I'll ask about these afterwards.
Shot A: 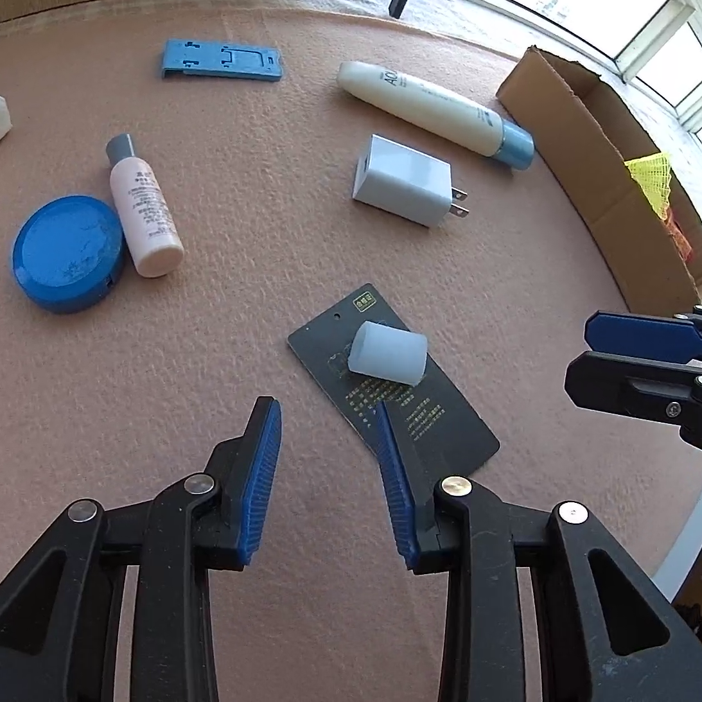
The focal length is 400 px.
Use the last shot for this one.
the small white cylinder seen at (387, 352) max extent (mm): 32
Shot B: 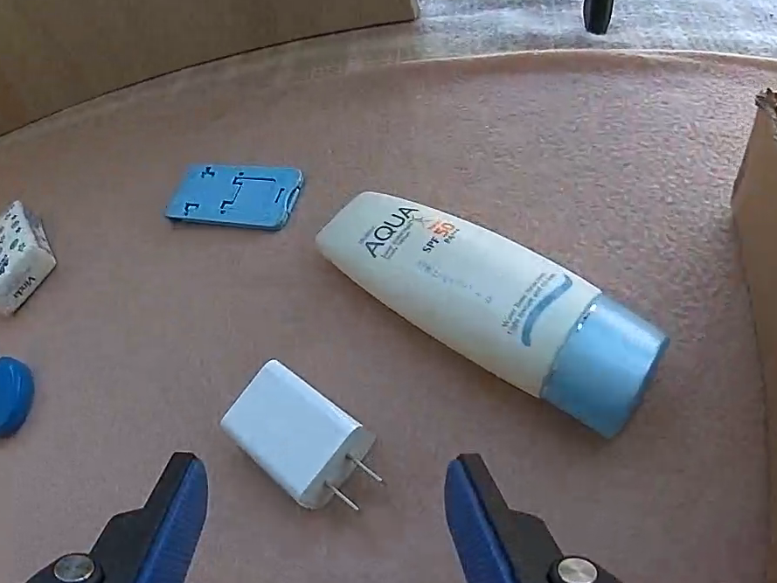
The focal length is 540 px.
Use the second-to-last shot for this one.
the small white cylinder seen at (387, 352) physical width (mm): 21
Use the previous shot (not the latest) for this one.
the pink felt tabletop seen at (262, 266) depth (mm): 167
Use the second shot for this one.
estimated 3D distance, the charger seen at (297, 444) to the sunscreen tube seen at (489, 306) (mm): 80
